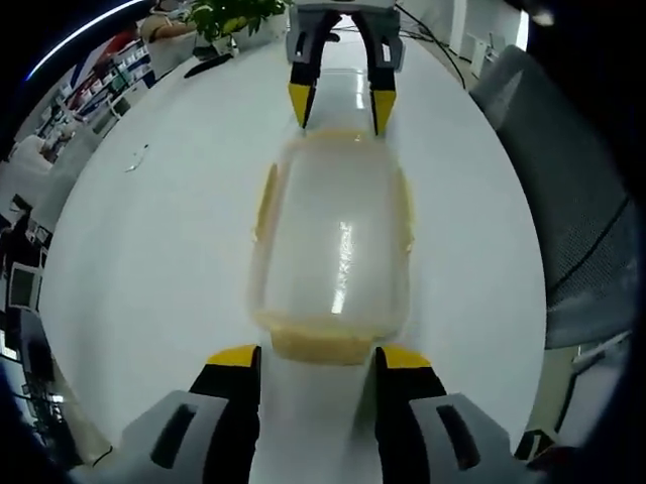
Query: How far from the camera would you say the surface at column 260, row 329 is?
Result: 5.4 in
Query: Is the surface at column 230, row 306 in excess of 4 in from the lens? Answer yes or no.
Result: yes
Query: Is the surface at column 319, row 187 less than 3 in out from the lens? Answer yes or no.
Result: no
